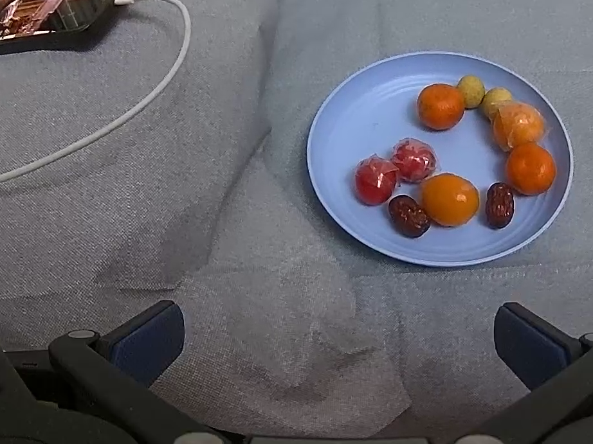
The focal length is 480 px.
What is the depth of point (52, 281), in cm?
19.4
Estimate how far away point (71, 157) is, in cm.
22.5
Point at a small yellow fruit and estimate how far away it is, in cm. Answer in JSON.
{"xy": [472, 90], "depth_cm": 37.7}
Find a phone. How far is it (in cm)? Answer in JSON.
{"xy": [54, 11], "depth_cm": 26.6}
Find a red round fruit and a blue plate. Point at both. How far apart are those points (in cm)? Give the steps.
Red round fruit: pixel (375, 177), depth: about 33.7 cm
Blue plate: pixel (372, 110), depth: about 39.3 cm
Gap across the image: about 5.7 cm
Depth gap = 39.3 - 33.7 = 5.6 cm
Distance = sqrt(gap across the image^2 + depth gap^2) = sqrt(5.7^2 + 5.6^2) = 8.0 cm
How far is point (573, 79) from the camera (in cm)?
40.1
